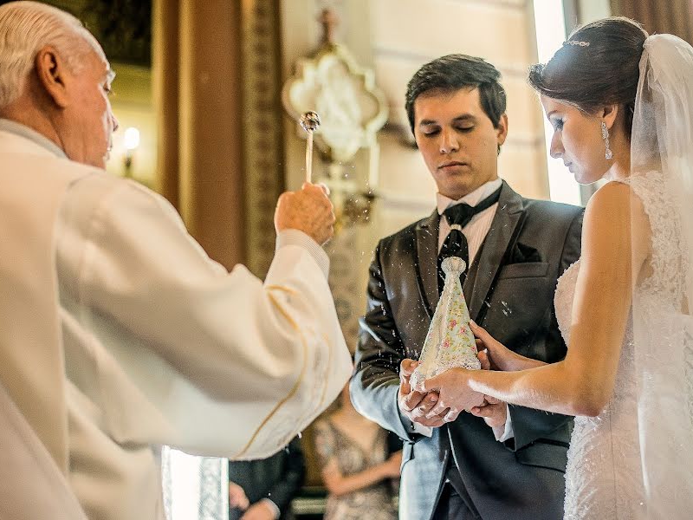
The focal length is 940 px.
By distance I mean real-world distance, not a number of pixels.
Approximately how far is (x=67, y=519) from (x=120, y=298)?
407mm

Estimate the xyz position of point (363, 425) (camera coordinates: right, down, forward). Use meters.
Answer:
(0.08, 0.75, 4.27)

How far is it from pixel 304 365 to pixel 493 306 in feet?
3.21

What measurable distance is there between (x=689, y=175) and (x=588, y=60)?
392 mm

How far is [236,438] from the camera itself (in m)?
1.87

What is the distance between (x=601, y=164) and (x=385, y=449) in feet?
7.01

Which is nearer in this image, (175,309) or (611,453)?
(175,309)

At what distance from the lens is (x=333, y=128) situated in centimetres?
497

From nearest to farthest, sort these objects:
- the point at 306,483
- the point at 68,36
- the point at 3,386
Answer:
1. the point at 3,386
2. the point at 68,36
3. the point at 306,483

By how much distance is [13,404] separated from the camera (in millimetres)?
1740

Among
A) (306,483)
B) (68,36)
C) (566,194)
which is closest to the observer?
(68,36)

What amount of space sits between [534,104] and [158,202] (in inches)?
88.3

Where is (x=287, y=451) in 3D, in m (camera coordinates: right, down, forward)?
(-0.27, 0.87, 4.29)

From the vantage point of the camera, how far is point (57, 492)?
1.69m

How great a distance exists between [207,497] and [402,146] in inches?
78.3

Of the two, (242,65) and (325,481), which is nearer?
(325,481)

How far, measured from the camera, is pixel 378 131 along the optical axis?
4.89 m

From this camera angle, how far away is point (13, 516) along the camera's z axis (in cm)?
169

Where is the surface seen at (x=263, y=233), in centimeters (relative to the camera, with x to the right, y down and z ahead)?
(-43, -14, 490)

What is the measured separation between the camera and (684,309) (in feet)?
7.23

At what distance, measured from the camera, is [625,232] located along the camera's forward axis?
2.15 m

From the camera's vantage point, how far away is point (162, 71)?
530 centimetres

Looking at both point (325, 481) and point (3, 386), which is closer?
point (3, 386)
